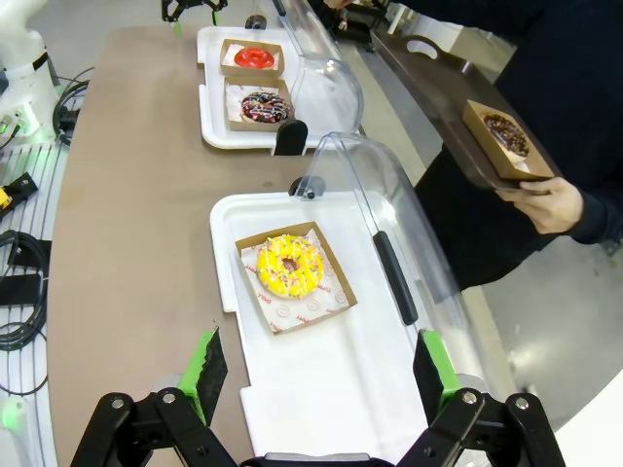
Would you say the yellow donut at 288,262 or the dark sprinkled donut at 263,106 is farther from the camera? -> dark sprinkled donut
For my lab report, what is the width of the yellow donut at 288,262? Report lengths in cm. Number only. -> 9.2
